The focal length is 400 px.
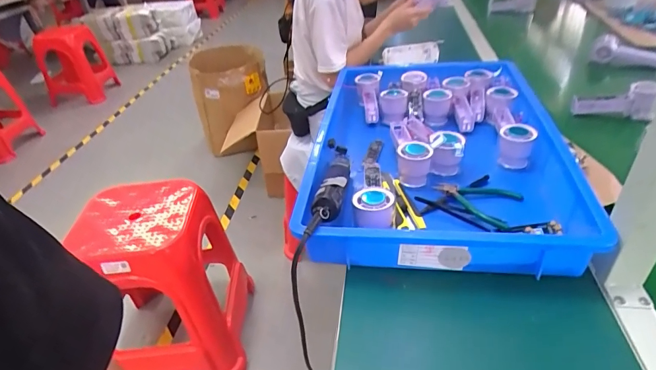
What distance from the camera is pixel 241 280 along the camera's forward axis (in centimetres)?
141.2

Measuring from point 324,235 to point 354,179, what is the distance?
237 millimetres

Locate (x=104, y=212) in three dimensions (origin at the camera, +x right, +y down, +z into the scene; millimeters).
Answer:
(-620, 76, 1116)

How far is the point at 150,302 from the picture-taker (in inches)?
57.93

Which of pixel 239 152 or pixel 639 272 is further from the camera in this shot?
pixel 239 152

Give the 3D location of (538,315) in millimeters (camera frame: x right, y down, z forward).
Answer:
(234, 145, 448)

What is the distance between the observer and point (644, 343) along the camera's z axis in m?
0.414

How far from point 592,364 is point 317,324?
0.955 metres

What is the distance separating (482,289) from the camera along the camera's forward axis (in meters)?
0.479

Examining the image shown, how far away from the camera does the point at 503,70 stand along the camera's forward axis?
0.833 meters

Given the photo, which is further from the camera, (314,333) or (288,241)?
(288,241)

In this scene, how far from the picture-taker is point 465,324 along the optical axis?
46.2 centimetres

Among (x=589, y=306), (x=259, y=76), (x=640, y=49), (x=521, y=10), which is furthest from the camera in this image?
(x=259, y=76)

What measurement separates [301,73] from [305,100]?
0.108 metres

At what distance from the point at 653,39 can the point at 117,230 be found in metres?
1.500

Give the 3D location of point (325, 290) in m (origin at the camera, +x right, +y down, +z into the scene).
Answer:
(-0.007, 0.336, 1.283)

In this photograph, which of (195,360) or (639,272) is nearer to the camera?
(639,272)

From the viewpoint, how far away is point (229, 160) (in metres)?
2.864

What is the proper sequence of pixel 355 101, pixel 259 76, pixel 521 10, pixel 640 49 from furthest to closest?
pixel 259 76 > pixel 521 10 > pixel 640 49 > pixel 355 101

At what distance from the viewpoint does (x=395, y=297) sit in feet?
1.657

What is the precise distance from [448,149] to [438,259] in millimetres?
209

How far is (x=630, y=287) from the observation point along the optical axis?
1.528ft

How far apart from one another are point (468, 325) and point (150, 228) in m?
0.848
